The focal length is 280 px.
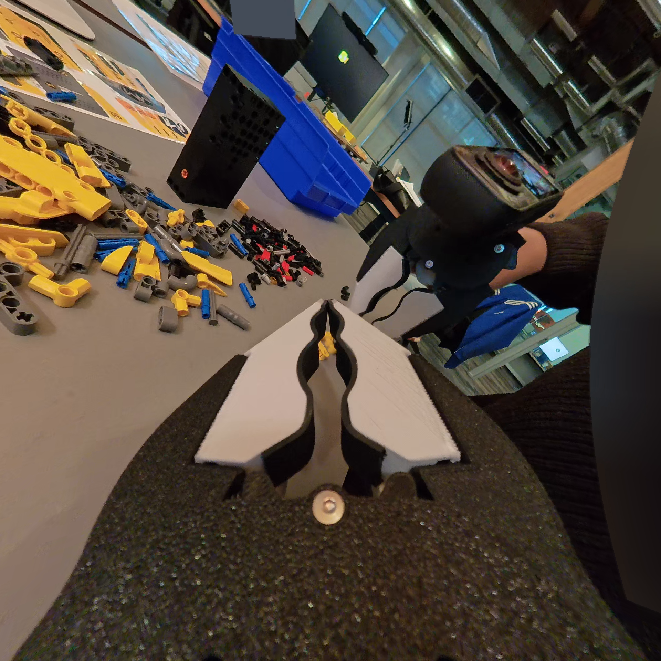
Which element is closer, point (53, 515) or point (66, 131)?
point (53, 515)

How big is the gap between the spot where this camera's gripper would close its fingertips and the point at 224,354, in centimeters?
7.9

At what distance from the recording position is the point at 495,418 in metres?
0.238

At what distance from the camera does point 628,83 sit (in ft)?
9.094

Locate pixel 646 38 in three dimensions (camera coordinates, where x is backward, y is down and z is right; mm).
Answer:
(-2515, -2646, 2868)

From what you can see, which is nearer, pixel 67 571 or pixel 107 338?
pixel 67 571

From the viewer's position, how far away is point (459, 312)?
204 millimetres

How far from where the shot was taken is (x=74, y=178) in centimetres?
15.7

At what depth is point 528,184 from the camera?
122mm

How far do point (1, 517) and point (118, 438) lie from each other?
35 mm

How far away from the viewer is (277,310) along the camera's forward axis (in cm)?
25.0

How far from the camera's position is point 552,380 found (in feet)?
0.726

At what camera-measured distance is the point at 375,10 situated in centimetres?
495.8

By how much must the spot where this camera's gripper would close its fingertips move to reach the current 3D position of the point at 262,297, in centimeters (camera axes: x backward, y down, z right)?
(-9.3, -1.5, -6.0)

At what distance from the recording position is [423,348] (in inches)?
121.52

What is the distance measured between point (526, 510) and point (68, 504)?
135 millimetres

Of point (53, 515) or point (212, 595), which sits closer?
point (212, 595)

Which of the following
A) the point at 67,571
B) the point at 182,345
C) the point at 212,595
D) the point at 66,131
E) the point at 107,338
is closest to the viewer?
the point at 212,595

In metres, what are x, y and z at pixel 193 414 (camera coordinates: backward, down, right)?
(-0.074, 0.023, -0.037)

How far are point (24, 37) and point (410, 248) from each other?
34.5 cm

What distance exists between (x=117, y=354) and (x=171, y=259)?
8.1cm

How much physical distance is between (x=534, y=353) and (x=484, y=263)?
5150mm

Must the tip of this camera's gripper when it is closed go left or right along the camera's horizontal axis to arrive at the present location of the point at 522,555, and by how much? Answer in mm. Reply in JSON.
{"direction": "right", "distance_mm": 34}

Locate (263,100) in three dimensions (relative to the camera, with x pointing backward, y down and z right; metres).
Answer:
(-0.217, -0.180, -0.053)

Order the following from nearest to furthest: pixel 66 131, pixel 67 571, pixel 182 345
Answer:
pixel 67 571
pixel 182 345
pixel 66 131

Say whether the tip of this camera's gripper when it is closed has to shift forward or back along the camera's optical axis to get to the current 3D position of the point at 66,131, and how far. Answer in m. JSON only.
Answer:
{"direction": "forward", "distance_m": 0.034}

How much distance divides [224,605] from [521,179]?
0.540 ft
